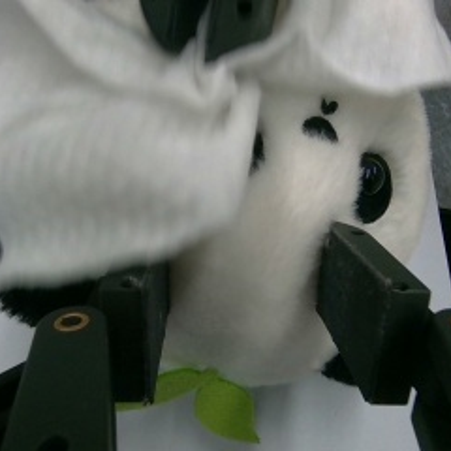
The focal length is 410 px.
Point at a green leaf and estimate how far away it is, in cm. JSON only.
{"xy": [224, 401], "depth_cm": 14.0}
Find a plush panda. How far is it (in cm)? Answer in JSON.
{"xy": [151, 155], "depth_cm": 7.7}
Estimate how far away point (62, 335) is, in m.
0.063
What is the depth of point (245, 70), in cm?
8.7
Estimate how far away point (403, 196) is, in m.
0.114
